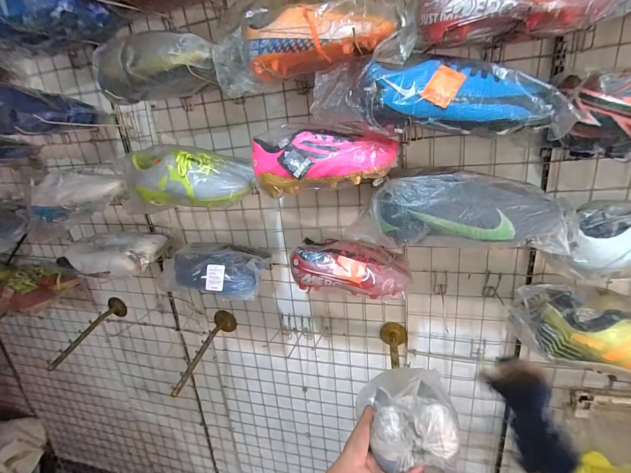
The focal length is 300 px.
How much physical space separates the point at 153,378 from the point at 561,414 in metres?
1.261

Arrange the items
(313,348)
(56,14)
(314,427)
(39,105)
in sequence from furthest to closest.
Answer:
(314,427) > (313,348) > (39,105) > (56,14)

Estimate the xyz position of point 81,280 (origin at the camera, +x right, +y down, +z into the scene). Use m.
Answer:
(-0.759, 0.143, 0.985)

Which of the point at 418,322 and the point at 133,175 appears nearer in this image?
the point at 133,175

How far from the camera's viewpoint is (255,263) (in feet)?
2.353

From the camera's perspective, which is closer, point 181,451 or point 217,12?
point 217,12

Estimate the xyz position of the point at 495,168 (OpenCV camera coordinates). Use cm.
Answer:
(35.8, -13.6, 60.2)

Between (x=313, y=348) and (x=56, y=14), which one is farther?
(x=313, y=348)

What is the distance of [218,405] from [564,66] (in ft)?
4.306

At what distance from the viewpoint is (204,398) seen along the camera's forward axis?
1090 mm

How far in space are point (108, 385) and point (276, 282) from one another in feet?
3.308

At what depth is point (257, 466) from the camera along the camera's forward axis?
116.2cm

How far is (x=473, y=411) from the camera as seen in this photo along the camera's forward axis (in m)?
0.816

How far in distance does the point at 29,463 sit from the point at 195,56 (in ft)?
6.800

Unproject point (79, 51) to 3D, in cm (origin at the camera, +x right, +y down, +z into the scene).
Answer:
(-56.5, -44.1, 72.5)

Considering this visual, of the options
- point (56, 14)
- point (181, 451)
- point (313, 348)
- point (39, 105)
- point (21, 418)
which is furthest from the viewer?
point (21, 418)

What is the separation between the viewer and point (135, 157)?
600 millimetres

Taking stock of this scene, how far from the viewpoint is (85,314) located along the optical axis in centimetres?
115.0

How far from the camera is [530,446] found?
0.443 m

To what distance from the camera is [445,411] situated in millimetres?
451

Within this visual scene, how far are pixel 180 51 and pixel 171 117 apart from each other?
0.997 ft

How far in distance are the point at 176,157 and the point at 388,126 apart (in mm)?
398

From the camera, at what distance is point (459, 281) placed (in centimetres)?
69.7
